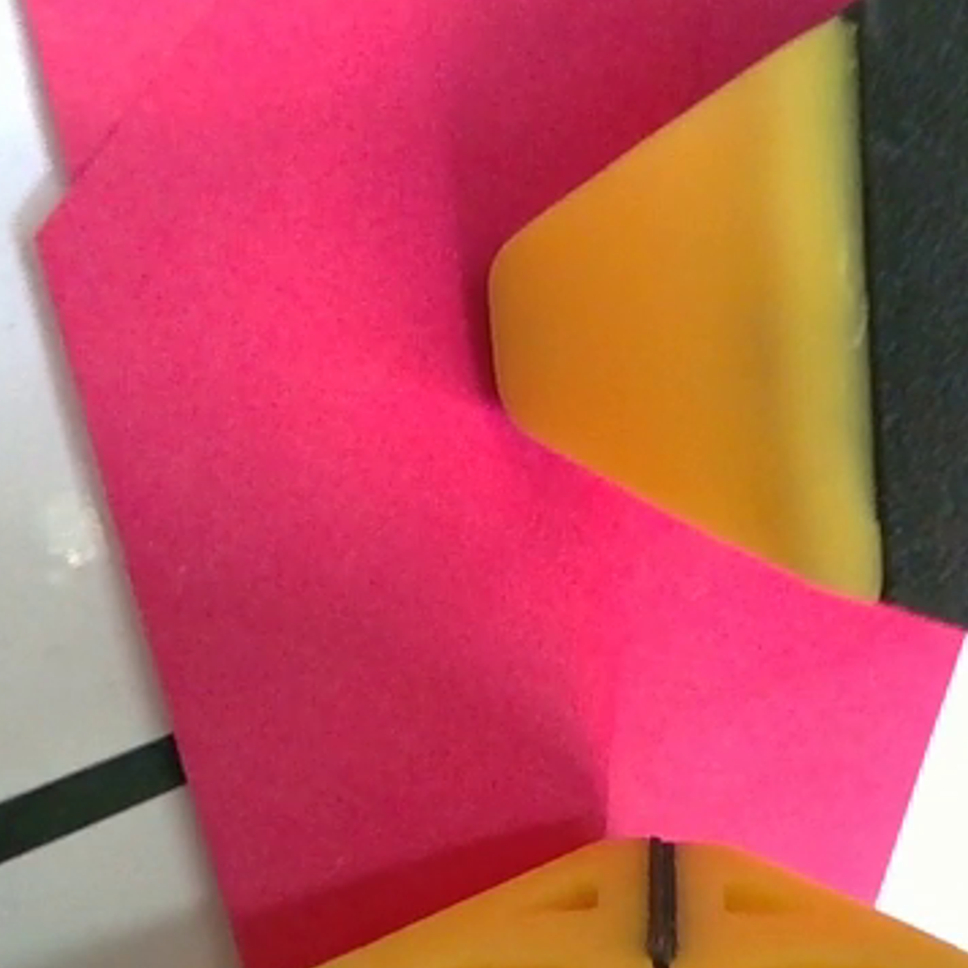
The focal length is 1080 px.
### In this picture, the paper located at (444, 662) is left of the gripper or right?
Going by the photo, left.

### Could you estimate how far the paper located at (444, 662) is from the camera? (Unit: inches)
Around 3.5 inches.

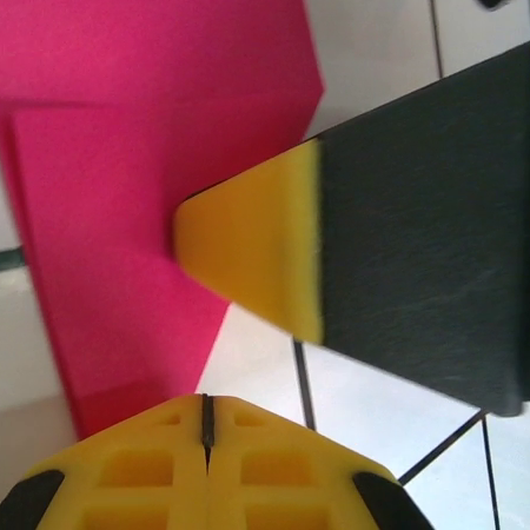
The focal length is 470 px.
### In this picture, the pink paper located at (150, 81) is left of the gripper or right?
Going by the photo, left.

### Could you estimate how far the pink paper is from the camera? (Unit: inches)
Around 4.2 inches.

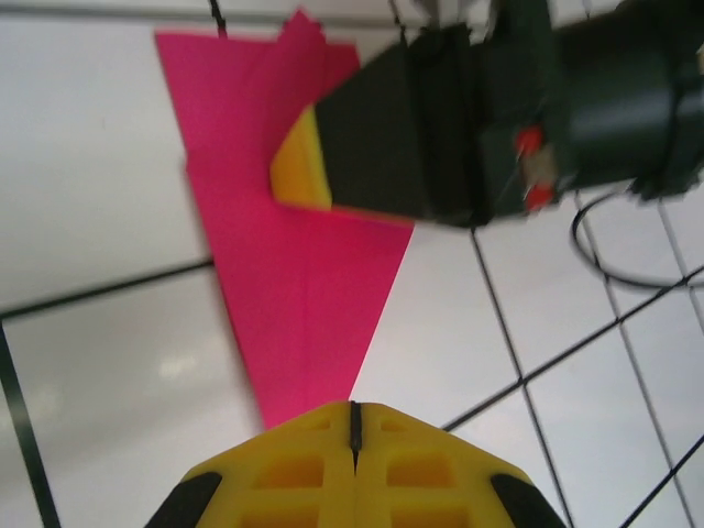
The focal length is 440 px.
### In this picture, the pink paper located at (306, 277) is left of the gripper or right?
Going by the photo, left.

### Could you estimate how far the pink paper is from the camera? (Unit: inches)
Around 7.0 inches.

